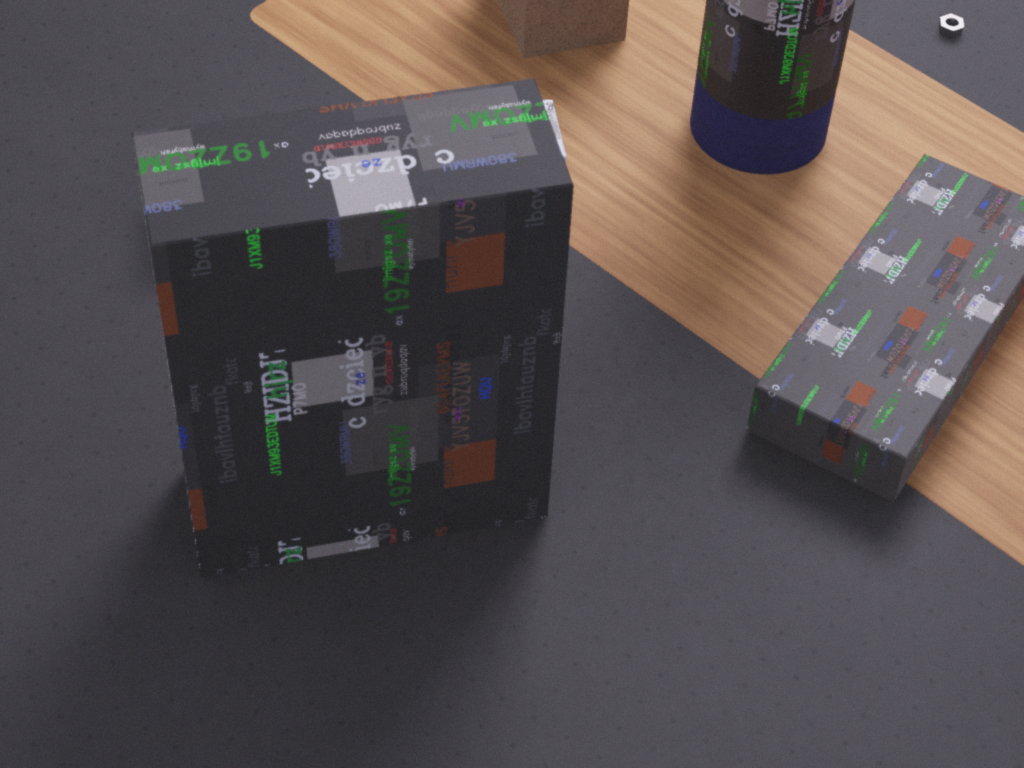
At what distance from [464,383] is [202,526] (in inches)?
5.30

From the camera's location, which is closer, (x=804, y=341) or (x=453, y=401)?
(x=453, y=401)

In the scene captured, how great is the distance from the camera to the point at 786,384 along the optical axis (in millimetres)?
930

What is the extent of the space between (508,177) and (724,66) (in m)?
0.31

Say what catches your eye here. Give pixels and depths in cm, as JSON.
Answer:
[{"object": "box", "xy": [360, 318], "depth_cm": 78.2}]

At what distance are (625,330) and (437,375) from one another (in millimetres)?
197

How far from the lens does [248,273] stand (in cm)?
74.8

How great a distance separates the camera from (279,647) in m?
0.87

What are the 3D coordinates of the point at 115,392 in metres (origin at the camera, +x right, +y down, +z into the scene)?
(-0.192, 0.004, 0.958)

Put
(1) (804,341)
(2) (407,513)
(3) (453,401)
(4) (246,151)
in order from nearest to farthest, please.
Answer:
(4) (246,151)
(3) (453,401)
(2) (407,513)
(1) (804,341)

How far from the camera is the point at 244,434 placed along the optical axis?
820mm

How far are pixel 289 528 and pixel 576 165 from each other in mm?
297

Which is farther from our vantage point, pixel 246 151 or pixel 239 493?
pixel 239 493

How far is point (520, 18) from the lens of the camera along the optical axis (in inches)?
43.77

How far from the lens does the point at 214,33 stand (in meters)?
1.13

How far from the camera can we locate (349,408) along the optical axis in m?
0.82

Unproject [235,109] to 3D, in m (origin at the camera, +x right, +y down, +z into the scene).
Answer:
(-0.152, -0.151, 1.090)

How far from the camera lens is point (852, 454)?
92.3 centimetres
